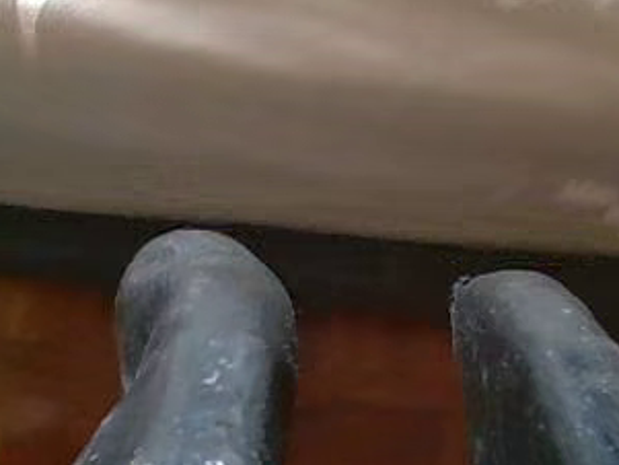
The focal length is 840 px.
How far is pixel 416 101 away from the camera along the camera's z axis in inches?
12.88

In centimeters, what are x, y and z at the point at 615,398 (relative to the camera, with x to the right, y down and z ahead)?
(2.5, 1.4, 6.7)

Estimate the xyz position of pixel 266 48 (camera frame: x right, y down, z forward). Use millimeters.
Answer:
(-17, -68, 306)

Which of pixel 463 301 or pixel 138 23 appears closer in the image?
pixel 463 301

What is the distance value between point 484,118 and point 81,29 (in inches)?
6.31

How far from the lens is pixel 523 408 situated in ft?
0.238

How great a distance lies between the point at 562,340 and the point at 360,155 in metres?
0.288

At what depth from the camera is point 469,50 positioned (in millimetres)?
310

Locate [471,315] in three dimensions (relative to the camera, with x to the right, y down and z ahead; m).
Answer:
(0.018, 0.009, 0.092)

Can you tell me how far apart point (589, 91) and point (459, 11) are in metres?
0.066

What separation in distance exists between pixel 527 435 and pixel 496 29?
0.258 meters

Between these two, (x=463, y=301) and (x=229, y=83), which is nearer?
(x=463, y=301)

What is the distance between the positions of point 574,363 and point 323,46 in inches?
9.79

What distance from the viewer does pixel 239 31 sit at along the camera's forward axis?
0.302m

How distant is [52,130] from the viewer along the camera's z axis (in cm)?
34.8

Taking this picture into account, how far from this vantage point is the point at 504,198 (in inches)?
15.60

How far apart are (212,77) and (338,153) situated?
0.070 m

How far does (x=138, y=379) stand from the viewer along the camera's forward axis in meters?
0.068

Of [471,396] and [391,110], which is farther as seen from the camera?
[391,110]

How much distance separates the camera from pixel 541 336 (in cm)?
7.7

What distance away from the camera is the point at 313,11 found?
0.299 m
